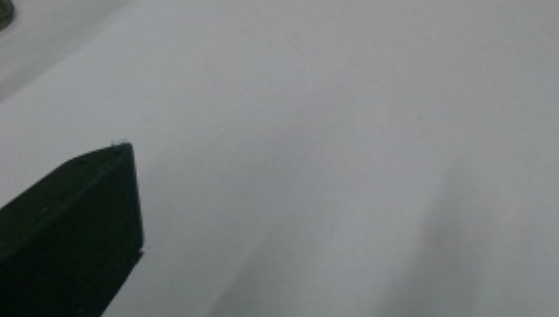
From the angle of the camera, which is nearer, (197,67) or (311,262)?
(311,262)

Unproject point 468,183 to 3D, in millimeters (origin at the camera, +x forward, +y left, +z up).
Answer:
(153, -66, -9)

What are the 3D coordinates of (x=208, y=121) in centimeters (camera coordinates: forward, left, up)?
(16.4, 2.5, 1.4)

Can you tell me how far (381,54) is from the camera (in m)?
0.186

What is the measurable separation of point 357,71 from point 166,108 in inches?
2.98

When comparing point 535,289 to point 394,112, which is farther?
point 394,112

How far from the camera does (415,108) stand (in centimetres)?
17.1

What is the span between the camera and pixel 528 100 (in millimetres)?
175

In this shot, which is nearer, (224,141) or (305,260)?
(305,260)

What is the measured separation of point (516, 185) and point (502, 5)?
0.105 meters

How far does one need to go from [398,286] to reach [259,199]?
0.050 m

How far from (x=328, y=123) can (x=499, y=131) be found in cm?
6.7

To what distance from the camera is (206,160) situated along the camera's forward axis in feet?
0.509

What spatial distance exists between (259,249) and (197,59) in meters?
0.084

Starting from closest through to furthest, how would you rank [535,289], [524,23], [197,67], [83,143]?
[535,289] < [83,143] < [197,67] < [524,23]

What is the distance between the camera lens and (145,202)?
5.73 inches

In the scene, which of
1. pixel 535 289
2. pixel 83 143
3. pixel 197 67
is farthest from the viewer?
pixel 197 67

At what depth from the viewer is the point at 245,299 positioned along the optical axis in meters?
0.130

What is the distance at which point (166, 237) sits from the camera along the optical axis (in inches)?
5.52

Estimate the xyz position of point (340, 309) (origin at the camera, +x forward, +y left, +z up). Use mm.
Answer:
(129, -18, -43)

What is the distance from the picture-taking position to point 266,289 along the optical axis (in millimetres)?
132

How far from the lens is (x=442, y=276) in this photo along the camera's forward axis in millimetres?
135

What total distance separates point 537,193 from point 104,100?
15.8 centimetres
